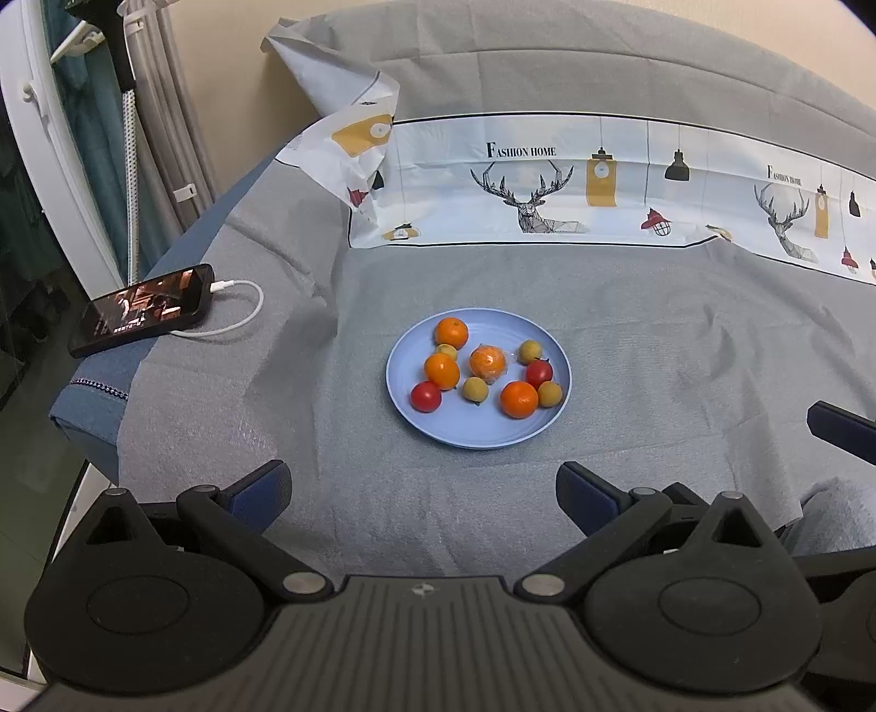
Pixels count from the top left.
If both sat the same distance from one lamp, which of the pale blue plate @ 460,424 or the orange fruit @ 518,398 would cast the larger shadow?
the pale blue plate

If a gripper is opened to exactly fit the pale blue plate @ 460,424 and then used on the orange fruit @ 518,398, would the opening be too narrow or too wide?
too wide

